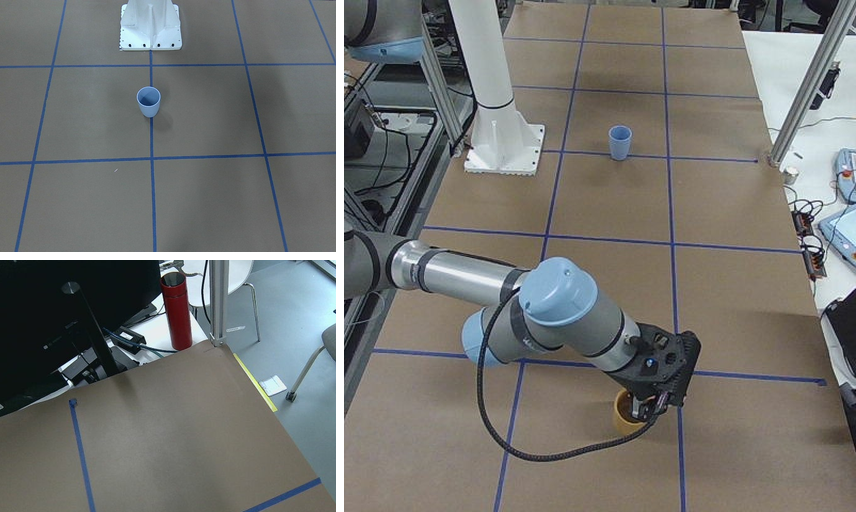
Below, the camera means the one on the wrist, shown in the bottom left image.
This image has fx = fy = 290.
Between the black monitor located at (58, 299) and the red bottle located at (177, 310), how much farther out is the latter (cm)? Format: JSON
=> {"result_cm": 14.4}
pixel (311, 331) further from lens than pixel (0, 449)
Format: JSON
=> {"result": true}
Camera-to-pixel (98, 283) range (cm)? Format: JSON
=> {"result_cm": 63.4}
Distance of pixel (4, 366) from the lens (cm)? Format: JSON
=> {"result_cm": 61.4}
what depth is pixel (243, 416) at
Answer in cm. Format: JSON
=> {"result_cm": 59.1}
